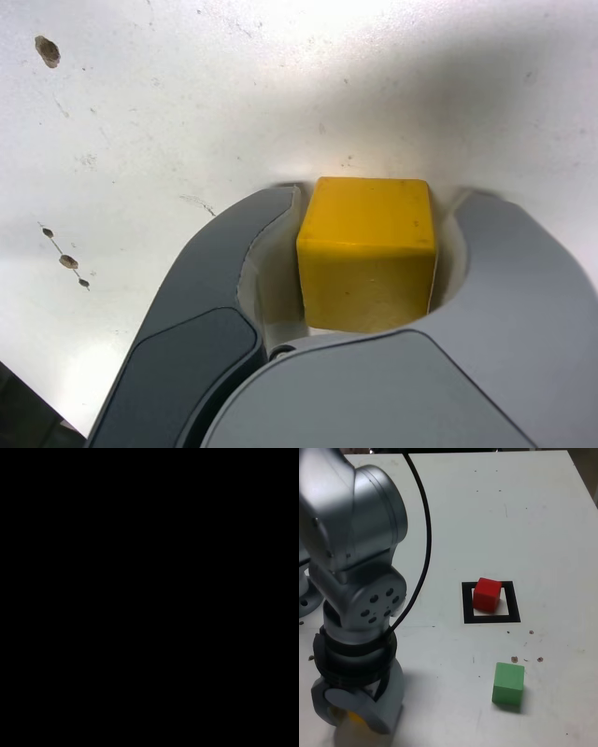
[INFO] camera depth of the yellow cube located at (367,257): 10.6 cm.
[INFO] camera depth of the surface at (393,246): 10.3 cm.
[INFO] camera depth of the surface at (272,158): 14.0 cm.
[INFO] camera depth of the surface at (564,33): 9.8 cm.
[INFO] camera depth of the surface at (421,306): 11.2 cm.
